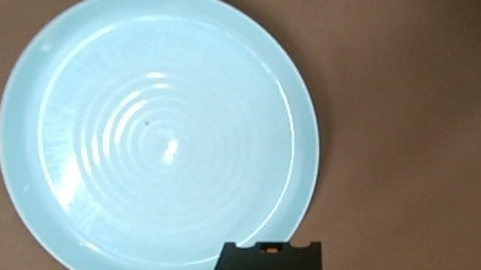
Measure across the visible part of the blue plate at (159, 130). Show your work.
True span ≈ 18.5 cm
Edges: (24, 221), (286, 55)
Span in pixels = √((286 - 24)² + (221 - 55)²) = 310 px
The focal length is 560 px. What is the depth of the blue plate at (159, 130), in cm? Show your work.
Depth = focal length × true span / span in pixels = 560 × 18.5 / 310 = 33.4 cm
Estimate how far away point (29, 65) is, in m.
0.32
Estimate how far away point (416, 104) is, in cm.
35.1
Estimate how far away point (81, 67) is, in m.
0.33
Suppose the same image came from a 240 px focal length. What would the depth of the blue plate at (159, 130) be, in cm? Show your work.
Depth = focal length × true span / span in pixels = 240 × 18.5 / 310 = 14.3 cm
